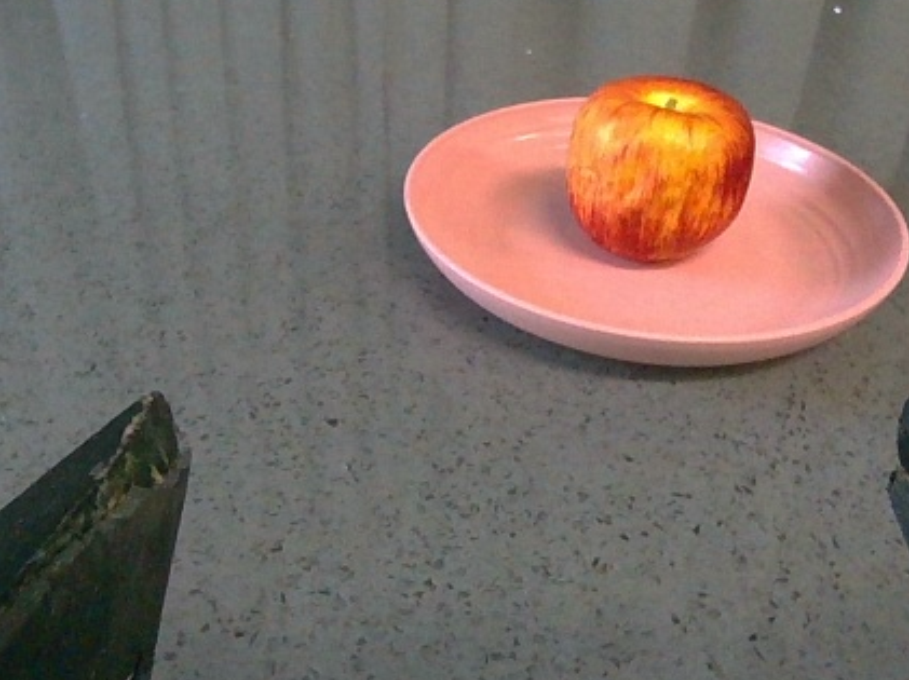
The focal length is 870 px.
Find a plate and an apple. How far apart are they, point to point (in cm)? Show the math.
Plate: pixel (791, 301), depth ≈ 31.6 cm
Apple: pixel (661, 167), depth ≈ 30.1 cm
Offset in the image plane ≈ 7.1 cm
Depth offset = 31.6 - 30.1 = 1.5 cm
Total distance = √(offset in the image plane² + depth offset²) = √(7.1² + 1.5²) = 7.3 cm
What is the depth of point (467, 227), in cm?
35.4
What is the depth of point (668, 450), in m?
0.256
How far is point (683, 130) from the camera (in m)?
0.303
